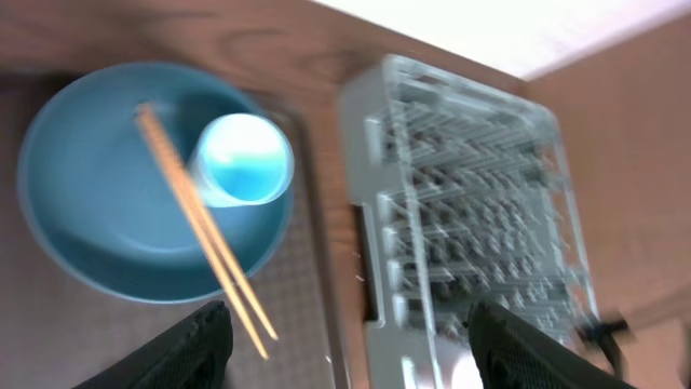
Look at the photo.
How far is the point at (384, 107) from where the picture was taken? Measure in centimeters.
41.6 centimeters
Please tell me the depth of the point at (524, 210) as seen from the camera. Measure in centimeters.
66.8 centimeters
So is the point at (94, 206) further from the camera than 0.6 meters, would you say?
no
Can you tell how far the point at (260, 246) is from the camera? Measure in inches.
13.2 inches
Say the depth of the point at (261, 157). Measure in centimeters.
32.3 centimeters
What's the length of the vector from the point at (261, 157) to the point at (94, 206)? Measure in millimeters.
141 millimeters
